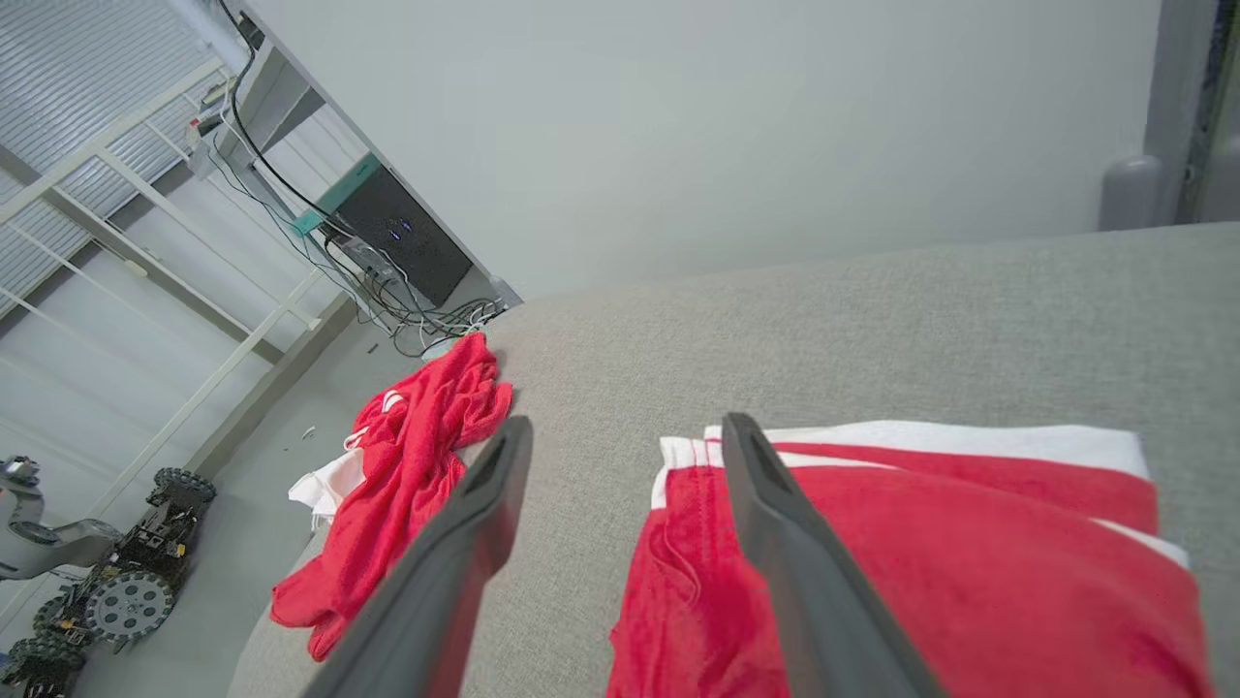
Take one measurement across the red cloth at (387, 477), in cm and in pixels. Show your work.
Physical span ~ 25.5 cm
Endpoints: (282, 624), (485, 341)
Span in the image = sqrt((485 - 282)**2 + (624 - 341)**2) = 348 px
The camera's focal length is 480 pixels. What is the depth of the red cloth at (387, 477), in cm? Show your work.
Distance = focal length * physical span / span in the image = 480 * 25.5 / 348 = 35.2 cm
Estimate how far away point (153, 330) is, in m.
1.728
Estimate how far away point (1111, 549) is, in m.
0.133
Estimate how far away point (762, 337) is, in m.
0.294
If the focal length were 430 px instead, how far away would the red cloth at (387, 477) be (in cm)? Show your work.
Distance = focal length * physical span / span in the image = 430 * 25.5 / 348 = 31.5 cm
